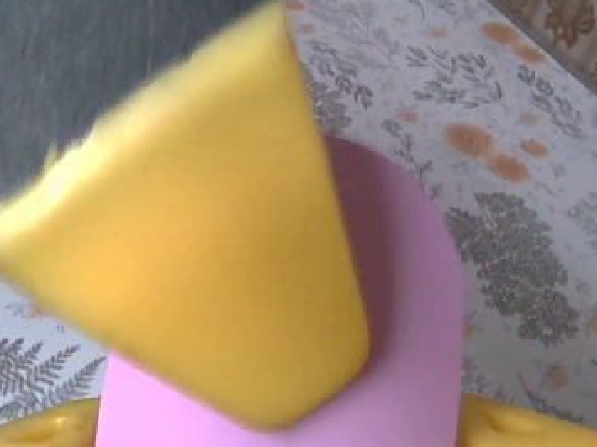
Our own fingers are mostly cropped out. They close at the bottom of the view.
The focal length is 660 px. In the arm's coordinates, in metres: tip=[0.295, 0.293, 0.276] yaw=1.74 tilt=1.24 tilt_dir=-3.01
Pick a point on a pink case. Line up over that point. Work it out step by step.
Pink case: pixel (293, 446)
Spot straight below the gripper: (272, 427)
Error right in the image ≈ 0.000 m
Error up in the image ≈ -0.011 m
Image right, in the arm's axes = (cos(yaw), sin(yaw)) = (cos(1.74), sin(1.74)) = (-0.168, 0.986)
Image up, in the arm's axes = (-sin(yaw), cos(yaw)) = (-0.986, -0.168)
Move = error right × image right + error up × image up = 0.000 × (-0.168, 0.986) + (-0.011) × (-0.986, -0.168) = (0.011, 0.002) m
Target = tip + move = (0.295, 0.293) + (0.011, 0.002) = (0.306, 0.295) m
Distance to move = √(0.011² + 0.002²) = 0.011 m
Lined up already (within 0.02 m)? 0.011 < 0.02, so yes
